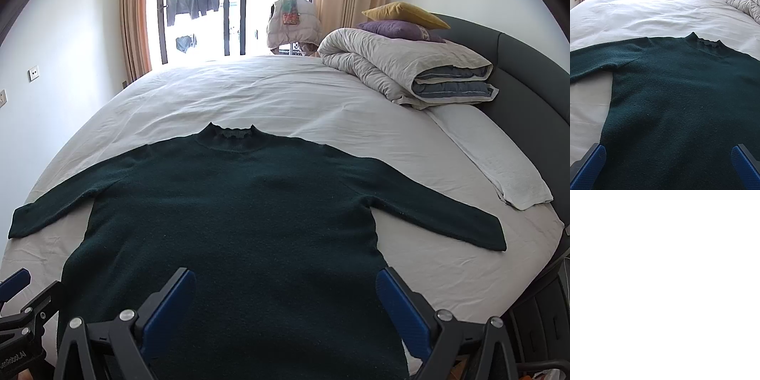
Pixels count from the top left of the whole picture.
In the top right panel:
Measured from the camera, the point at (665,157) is 22.2 cm away.
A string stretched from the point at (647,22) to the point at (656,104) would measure 44.2 cm.
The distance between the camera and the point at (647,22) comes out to 59.1 cm.
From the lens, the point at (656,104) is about 29.0 cm away.
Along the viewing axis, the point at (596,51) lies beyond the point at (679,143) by 17.1 cm.
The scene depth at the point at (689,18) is 69.7 cm.
